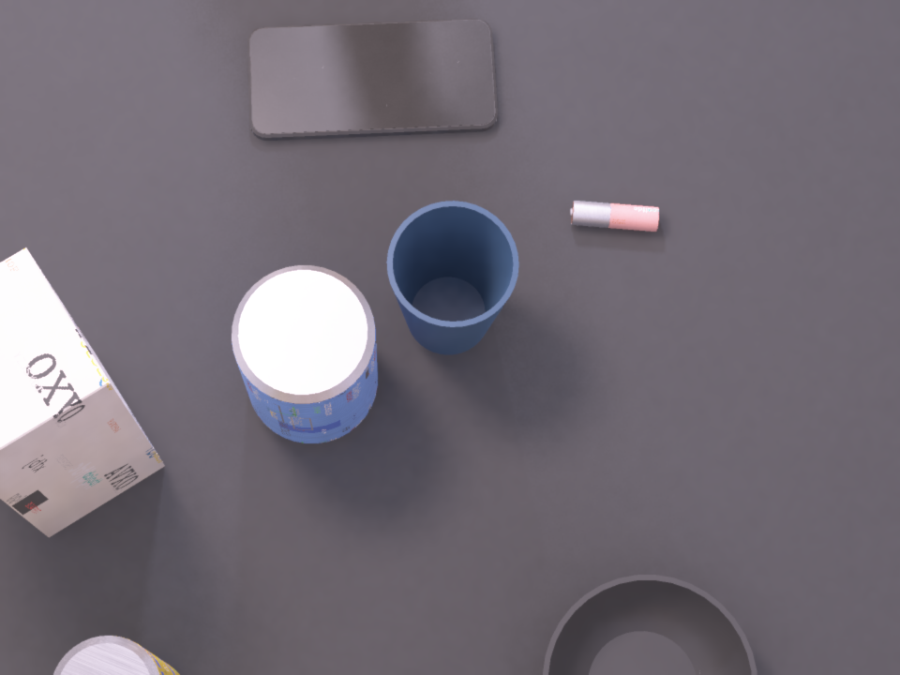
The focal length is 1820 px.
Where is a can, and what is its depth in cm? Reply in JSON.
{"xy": [307, 352], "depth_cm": 93.0}
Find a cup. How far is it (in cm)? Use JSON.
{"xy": [452, 274], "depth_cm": 104.9}
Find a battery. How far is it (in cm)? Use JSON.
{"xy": [614, 216], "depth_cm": 105.5}
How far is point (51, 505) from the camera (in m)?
0.96
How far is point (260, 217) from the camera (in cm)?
106.4
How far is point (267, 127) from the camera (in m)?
1.07
